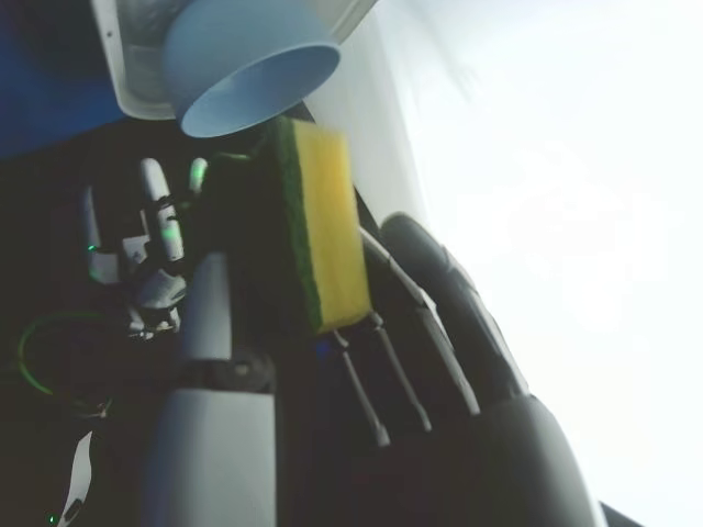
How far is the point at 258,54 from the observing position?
196 mm
